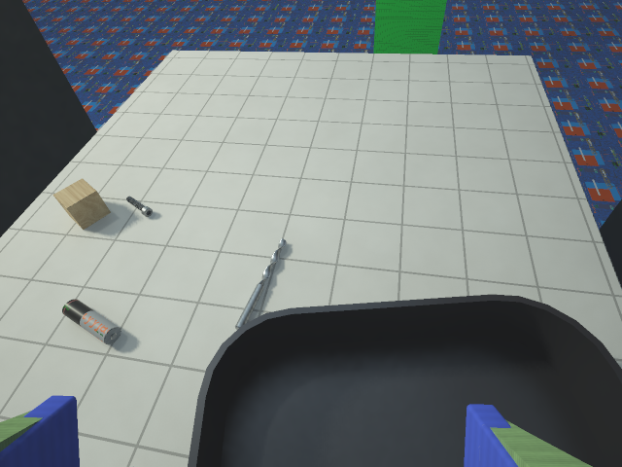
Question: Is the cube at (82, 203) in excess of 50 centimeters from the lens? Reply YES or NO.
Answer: NO

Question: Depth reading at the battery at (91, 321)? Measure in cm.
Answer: about 28.5 centimeters

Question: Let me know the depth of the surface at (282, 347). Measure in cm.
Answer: about 27.1 centimeters

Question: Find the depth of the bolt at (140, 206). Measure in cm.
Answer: about 37.4 centimeters

